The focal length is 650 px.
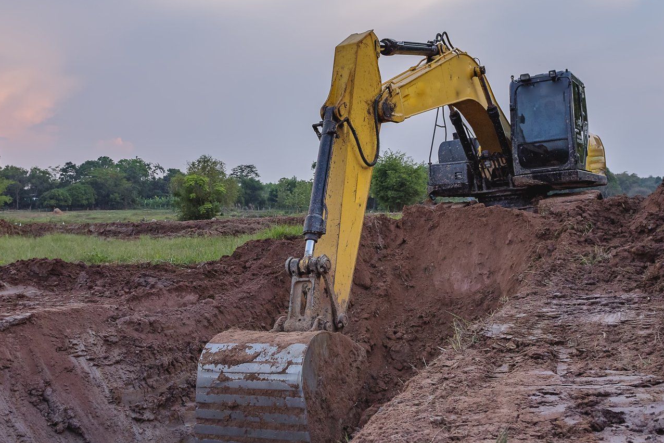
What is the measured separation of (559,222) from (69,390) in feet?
17.4

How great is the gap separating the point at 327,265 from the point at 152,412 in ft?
9.03

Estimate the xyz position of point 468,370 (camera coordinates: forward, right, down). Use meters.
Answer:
(3.93, 0.81, 0.89)

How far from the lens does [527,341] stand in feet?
14.2

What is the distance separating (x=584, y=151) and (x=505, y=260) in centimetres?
300

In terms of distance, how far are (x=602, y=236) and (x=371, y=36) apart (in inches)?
138

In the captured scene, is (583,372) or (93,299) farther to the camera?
(93,299)

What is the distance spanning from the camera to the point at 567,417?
2.86 metres

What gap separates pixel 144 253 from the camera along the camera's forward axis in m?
12.1

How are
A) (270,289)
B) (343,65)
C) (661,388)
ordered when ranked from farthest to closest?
1. (270,289)
2. (343,65)
3. (661,388)

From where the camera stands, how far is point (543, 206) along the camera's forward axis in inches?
324

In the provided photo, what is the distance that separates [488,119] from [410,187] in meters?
26.4

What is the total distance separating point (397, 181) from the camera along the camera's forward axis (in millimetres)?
34657

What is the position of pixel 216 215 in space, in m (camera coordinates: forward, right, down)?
(36.15, -6.49, -0.33)

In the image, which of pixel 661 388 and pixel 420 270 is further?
pixel 420 270

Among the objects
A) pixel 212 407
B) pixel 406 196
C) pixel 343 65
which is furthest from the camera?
pixel 406 196

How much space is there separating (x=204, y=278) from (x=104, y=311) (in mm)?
2246

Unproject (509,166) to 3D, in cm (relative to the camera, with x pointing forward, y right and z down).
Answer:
(920, 251, -79)

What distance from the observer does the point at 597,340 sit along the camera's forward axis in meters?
4.17

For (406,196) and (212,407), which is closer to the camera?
(212,407)

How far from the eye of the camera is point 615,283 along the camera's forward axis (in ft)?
18.2

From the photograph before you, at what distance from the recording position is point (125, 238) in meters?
19.8

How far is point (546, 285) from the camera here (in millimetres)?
5841
